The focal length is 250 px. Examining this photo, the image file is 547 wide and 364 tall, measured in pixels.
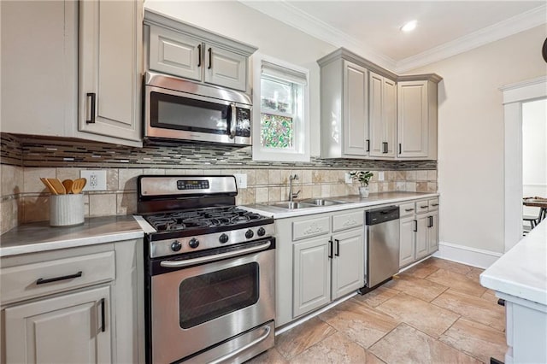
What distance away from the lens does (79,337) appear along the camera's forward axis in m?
1.12

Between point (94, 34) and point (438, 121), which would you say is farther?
point (438, 121)

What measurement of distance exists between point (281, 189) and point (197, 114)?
119 cm

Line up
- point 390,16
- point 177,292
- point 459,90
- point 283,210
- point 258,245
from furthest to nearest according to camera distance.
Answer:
point 459,90, point 390,16, point 283,210, point 258,245, point 177,292

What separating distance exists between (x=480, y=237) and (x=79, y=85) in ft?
14.2

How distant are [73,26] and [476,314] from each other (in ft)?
11.2

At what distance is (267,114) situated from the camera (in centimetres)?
264

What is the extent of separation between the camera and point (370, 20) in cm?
285

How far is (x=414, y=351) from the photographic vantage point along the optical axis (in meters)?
1.70

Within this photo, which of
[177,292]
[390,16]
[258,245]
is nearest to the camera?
[177,292]

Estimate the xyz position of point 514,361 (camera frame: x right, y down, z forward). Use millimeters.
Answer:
(597, 446, 616)

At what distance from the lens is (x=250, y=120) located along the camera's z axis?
204cm

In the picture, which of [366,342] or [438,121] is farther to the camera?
[438,121]

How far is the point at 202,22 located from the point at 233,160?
1.19 m

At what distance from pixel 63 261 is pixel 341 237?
1.91 meters

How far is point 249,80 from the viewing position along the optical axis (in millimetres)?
2346

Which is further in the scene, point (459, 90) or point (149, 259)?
point (459, 90)

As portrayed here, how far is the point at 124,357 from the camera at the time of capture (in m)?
1.24

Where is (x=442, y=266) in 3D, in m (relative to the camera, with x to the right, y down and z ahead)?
(2.22, 1.11, 3.27)

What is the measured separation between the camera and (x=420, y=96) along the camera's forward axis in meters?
3.42

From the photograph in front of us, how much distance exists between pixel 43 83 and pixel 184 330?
1.38m

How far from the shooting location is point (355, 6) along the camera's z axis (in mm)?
2598

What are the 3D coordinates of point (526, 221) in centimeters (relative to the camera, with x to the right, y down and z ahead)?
(516, 81, 508)
